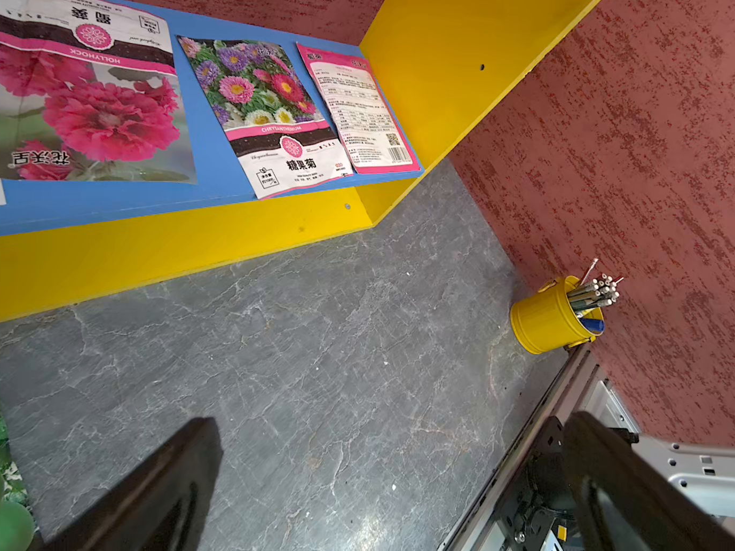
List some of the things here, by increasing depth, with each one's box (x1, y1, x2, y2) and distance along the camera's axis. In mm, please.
1. seed packet: [178, 37, 353, 199]; 344 mm
2. seed packet: [298, 44, 421, 174]; 426 mm
3. yellow metal bucket: [510, 276, 603, 354]; 590 mm

